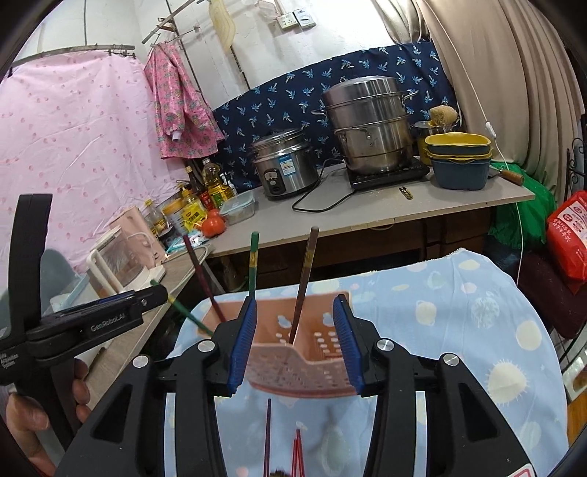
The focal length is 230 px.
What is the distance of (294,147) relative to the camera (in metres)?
0.820

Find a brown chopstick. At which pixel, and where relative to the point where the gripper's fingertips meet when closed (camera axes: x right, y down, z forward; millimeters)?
(304,278), offset (8, -5, 95)

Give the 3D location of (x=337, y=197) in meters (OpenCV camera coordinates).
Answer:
(0.144, -0.167, 0.757)

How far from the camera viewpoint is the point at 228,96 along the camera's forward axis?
3.397ft

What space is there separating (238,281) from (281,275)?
19.6 centimetres

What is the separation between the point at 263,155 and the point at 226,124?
1.411 ft

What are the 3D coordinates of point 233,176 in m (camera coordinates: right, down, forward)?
(-0.356, -0.410, 1.247)

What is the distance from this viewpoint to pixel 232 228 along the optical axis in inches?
34.09

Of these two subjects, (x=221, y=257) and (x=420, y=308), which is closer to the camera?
(x=420, y=308)

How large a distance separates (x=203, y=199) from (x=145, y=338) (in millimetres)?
778

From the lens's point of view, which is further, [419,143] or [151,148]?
[151,148]

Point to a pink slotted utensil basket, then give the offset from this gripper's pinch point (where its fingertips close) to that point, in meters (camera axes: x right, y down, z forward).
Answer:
(304, 361), offset (0.008, 0.079, 0.081)

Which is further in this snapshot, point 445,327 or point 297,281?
point 297,281

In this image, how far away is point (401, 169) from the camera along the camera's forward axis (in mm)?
674

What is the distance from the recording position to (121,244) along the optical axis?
62.0 cm

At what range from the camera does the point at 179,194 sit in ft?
3.577

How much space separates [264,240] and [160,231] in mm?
567

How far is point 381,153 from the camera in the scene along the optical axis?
65.0cm

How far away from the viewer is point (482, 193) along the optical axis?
47.8 cm
